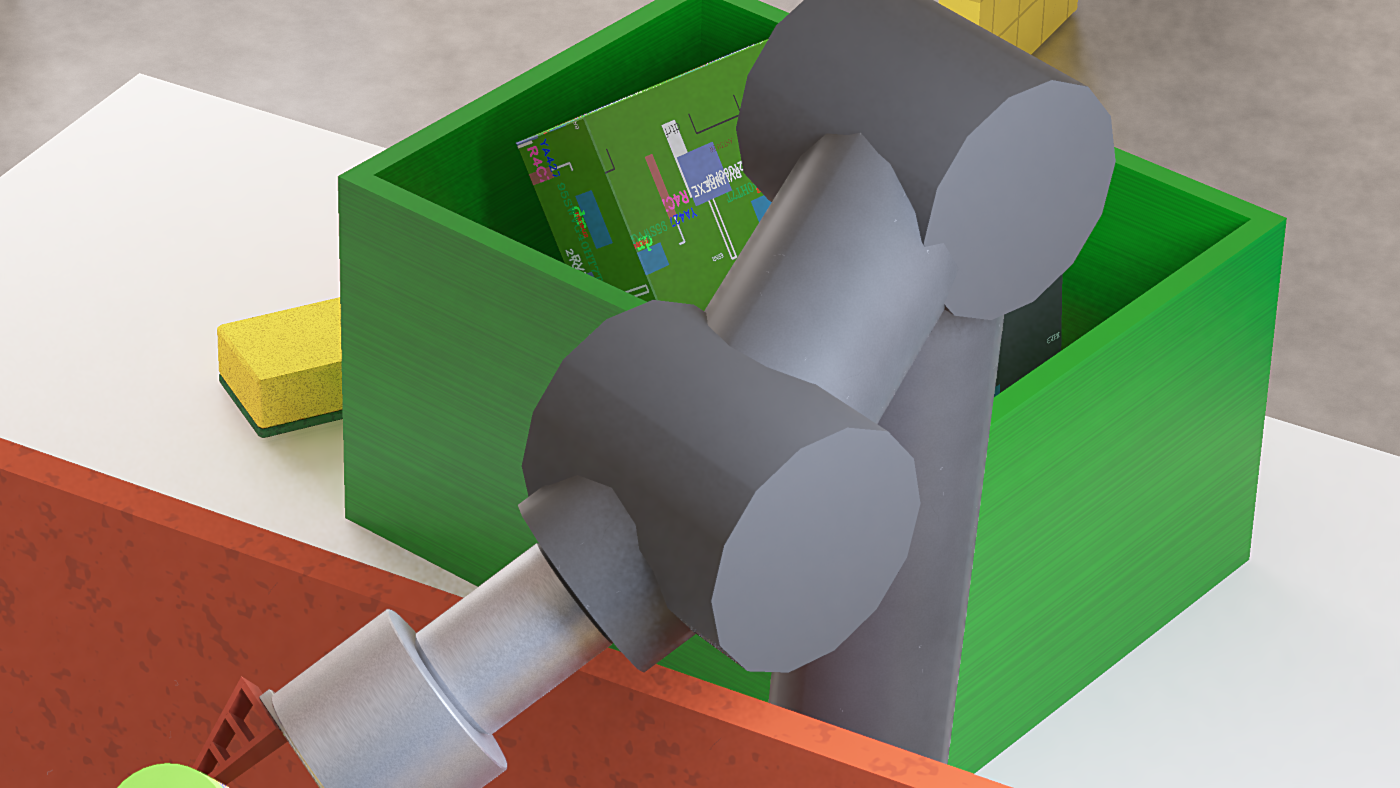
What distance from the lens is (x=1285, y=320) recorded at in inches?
157.59

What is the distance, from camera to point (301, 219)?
2.824 metres

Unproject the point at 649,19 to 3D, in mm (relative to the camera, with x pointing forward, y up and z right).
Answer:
(2590, 210, -28)

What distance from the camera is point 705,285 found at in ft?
8.072

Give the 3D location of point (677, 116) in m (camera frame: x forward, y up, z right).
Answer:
(2.474, 0.149, -0.012)

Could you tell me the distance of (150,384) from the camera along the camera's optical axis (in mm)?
2667

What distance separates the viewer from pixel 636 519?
71.43 inches

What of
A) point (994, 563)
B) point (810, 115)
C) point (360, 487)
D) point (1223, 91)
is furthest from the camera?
point (1223, 91)

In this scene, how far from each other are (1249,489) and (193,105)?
787mm

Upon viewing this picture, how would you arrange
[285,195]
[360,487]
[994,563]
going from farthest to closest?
[285,195], [360,487], [994,563]

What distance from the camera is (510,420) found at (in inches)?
95.69

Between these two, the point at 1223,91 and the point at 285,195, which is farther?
the point at 1223,91

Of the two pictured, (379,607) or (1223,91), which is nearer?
(379,607)

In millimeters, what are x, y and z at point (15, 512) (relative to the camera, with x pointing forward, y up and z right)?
(2045, -52, -303)

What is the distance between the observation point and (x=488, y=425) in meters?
2.444

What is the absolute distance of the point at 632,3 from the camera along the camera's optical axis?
175.31 inches

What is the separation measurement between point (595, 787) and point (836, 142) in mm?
291

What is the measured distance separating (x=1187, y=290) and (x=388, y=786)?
0.691 meters

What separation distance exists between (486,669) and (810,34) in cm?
31.1

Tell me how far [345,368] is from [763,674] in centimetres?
30.0

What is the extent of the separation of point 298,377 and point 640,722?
0.735 m

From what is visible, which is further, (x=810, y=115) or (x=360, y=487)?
(x=360, y=487)

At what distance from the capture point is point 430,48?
4.369m
